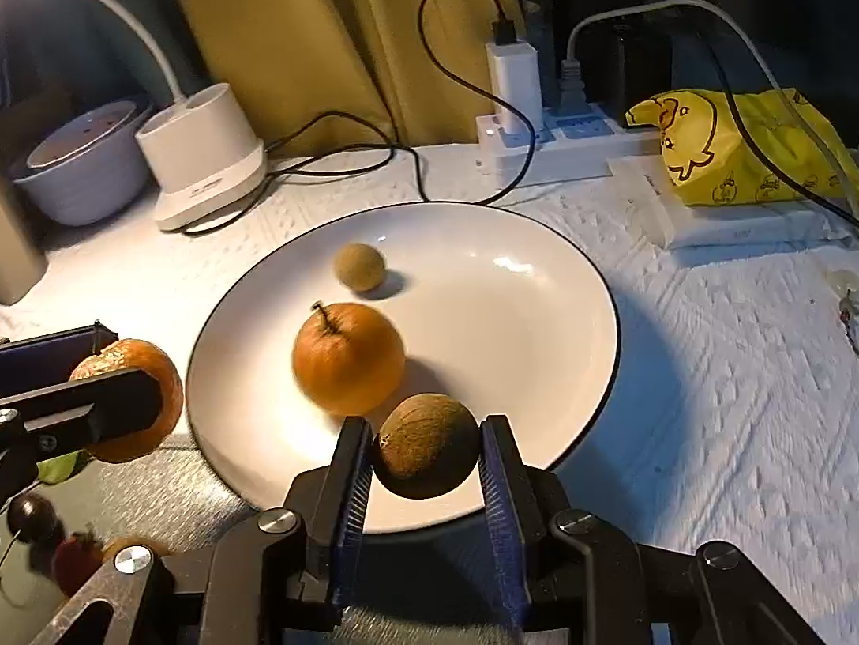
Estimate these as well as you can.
width of the small brown fruit at pixel (428, 439)? Reply in plain English. It measures about 2.4 cm.
Tell me which of the white plate at pixel (507, 318) and the small brown fruit at pixel (428, 439) is more distant from the lens. Reply in plain English. That would be the white plate.
Please estimate how far the small brown fruit at pixel (428, 439) lies from the white plate at pixel (507, 318). Reply in plain English. Estimated: 11.1 cm.
